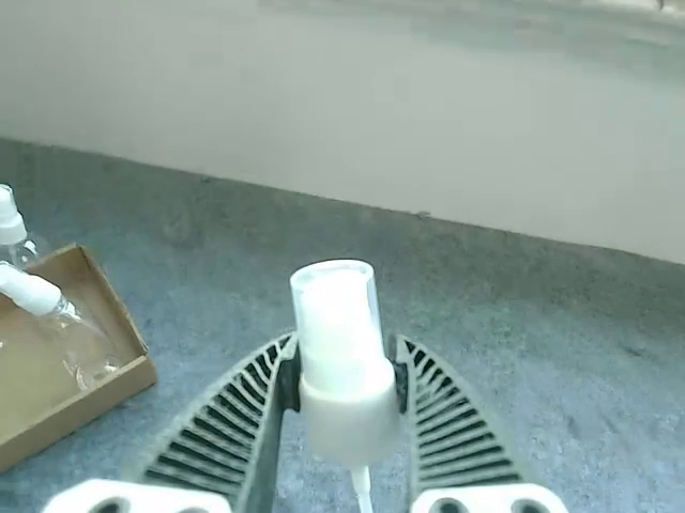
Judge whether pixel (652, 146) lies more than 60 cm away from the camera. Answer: no
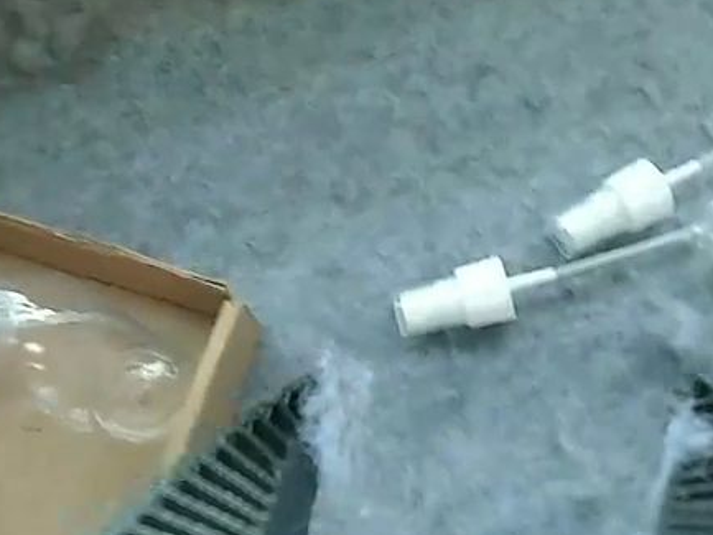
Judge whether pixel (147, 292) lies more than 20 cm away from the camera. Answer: yes
